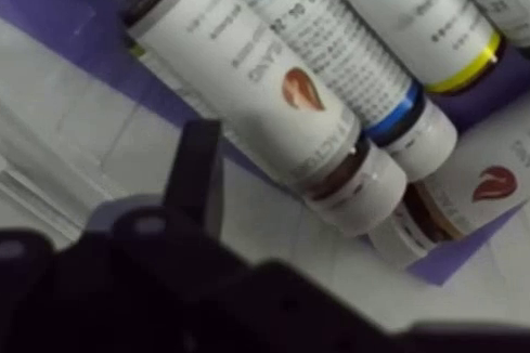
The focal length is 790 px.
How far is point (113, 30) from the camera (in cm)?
22.0
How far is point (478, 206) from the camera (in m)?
0.211
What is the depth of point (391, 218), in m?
0.217
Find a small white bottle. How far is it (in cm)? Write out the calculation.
Location: (188, 18)
Endpoints: (235, 131), (305, 62)
Size in the image = √((305 - 235)² + (131 - 62)²) = 98 px
Physical size ≈ 2.3 cm
Distance from the camera = focal length · physical size / size in the image = 790 · 2.3 / 98 = 18.5 cm
